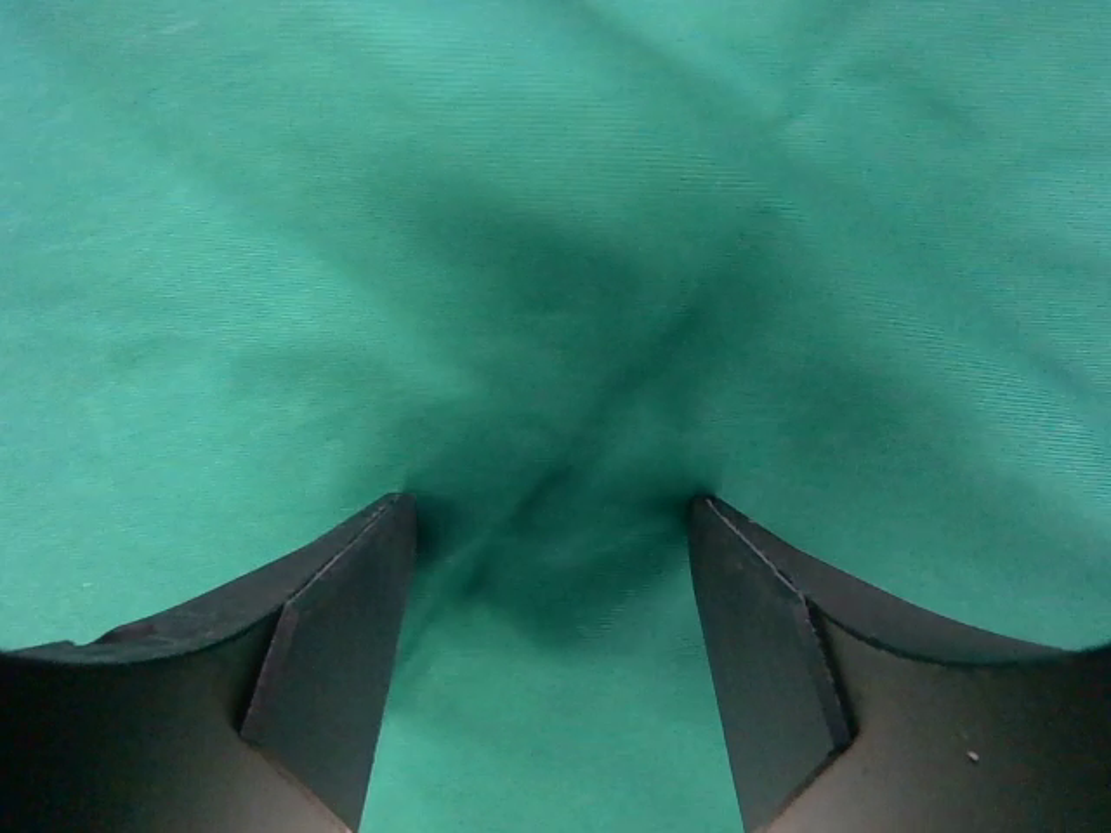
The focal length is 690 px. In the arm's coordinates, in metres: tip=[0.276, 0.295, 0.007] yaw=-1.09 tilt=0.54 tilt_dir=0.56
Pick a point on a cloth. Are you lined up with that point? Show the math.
Cloth: pixel (558, 269)
Where the gripper would land: (538, 499)
Offset right in the image: about 0.004 m
Offset up in the image: about 0.050 m
Image right, in the arm's axes = (cos(yaw), sin(yaw)) = (cos(-1.09), sin(-1.09)) = (0.462, -0.887)
Image up, in the arm's axes = (-sin(yaw), cos(yaw)) = (0.887, 0.462)
Move = offset right * image right + offset up * image up = 0.004 * (0.462, -0.887) + 0.050 * (0.887, 0.462) = (0.046, 0.020) m
Target = tip + move = (0.276, 0.295) + (0.046, 0.020) = (0.322, 0.315) m
Distance to move = sqrt(0.046^2 + 0.020^2) = 0.050 m
Lined up (within 0.02 m)? 0.050 >= 0.02, so no
